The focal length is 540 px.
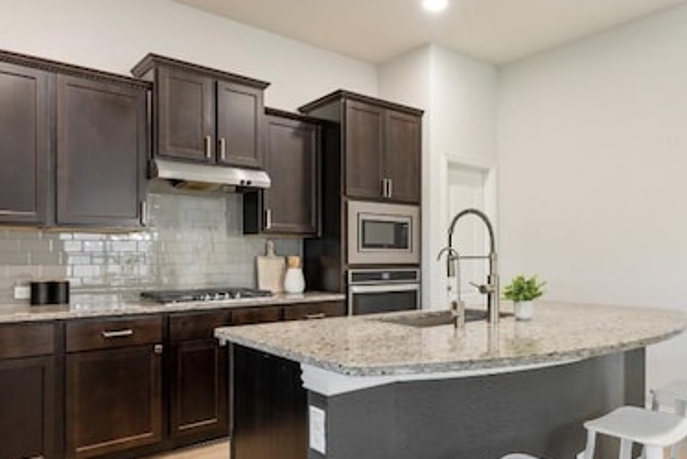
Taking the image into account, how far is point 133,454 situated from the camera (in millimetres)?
3204

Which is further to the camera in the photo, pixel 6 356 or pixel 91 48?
pixel 91 48

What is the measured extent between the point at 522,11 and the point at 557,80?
2.82 ft

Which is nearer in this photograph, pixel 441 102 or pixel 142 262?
pixel 142 262

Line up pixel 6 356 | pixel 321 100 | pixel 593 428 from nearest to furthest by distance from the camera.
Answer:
pixel 593 428 → pixel 6 356 → pixel 321 100

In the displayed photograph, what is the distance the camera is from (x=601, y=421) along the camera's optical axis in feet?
6.12

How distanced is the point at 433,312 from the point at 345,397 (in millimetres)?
1035

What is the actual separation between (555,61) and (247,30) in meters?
2.60

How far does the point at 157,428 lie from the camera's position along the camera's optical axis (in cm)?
325

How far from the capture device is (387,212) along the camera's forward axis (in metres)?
4.43

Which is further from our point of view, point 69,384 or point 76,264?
point 76,264

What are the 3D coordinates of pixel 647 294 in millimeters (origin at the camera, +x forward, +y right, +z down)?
(3839, 2279, 484)

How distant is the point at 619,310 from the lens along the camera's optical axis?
261cm

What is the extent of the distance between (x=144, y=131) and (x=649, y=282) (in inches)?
144

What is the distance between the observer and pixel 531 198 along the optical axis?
15.6ft

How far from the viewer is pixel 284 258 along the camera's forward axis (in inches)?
174

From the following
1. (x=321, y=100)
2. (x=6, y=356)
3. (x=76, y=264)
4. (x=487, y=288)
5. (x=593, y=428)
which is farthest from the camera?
(x=321, y=100)

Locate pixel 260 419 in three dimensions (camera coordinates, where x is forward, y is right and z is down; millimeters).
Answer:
(1960, -290, 685)

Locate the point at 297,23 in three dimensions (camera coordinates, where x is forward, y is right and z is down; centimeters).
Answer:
(438, -34, -161)

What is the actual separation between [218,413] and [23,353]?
45.1 inches

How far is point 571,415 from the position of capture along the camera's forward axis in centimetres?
204

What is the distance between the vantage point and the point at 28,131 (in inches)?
126

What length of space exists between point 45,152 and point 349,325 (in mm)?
2172
